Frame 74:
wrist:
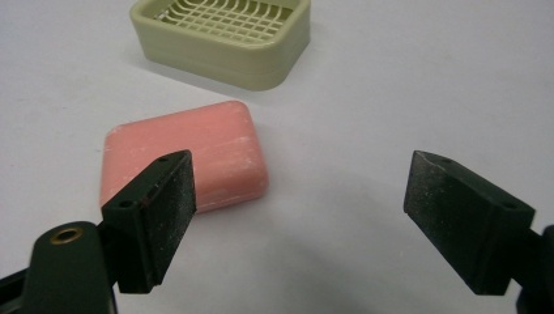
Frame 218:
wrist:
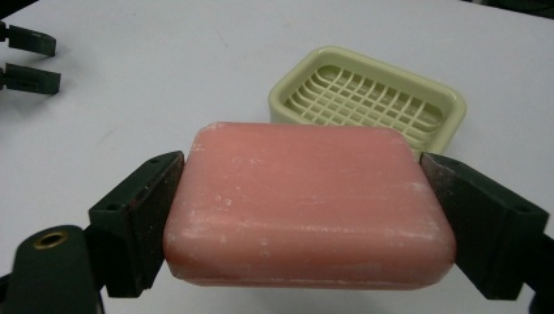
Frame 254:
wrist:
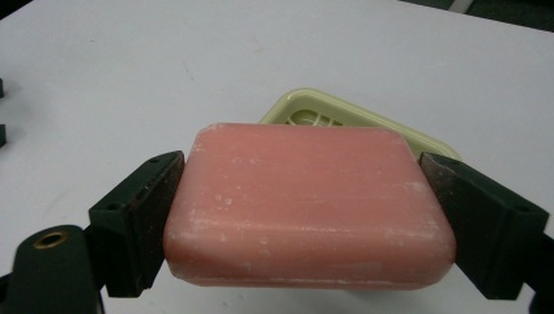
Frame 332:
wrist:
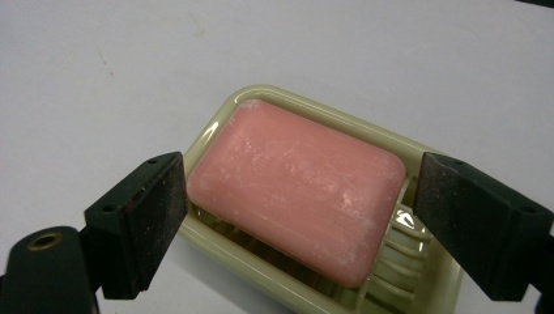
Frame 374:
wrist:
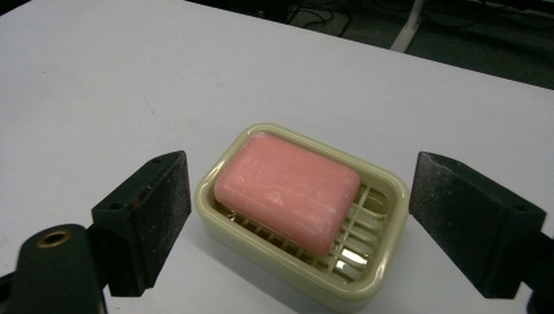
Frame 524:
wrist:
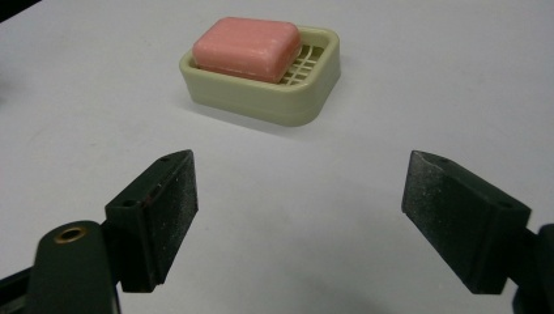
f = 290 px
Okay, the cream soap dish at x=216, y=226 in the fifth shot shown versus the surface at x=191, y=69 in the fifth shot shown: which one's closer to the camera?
cream soap dish at x=216, y=226 in the fifth shot shown

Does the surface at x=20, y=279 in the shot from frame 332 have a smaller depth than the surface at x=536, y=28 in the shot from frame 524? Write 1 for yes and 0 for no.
1

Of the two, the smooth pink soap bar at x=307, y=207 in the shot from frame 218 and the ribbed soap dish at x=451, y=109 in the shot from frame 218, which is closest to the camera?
smooth pink soap bar

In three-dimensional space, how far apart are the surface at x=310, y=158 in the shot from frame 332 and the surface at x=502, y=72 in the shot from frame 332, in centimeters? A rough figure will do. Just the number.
16

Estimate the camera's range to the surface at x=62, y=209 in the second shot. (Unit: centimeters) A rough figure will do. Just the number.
21

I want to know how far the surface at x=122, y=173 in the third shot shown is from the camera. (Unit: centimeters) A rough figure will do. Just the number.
22

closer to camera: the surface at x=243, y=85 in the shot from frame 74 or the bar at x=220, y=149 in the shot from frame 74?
bar at x=220, y=149 in the shot from frame 74

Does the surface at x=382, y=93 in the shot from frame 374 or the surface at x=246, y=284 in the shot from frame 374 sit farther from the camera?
surface at x=382, y=93 in the shot from frame 374

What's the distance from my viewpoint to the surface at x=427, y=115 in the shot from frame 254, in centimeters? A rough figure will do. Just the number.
21

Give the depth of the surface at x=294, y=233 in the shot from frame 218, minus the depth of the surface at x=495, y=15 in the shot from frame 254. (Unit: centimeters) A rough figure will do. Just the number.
-115

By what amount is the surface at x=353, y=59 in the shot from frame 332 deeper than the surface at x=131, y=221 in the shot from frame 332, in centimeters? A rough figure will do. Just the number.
13

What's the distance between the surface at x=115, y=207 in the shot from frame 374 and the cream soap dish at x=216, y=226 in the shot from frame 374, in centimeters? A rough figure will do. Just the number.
11

